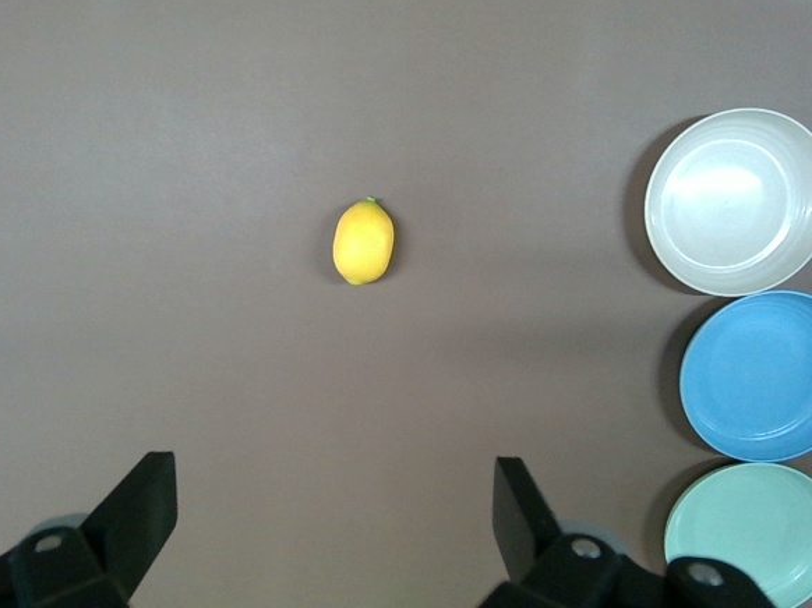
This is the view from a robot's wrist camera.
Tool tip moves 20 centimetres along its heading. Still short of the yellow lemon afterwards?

yes

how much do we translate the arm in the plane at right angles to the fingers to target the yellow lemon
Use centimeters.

right: 0.3 centimetres and up: 7.3 centimetres

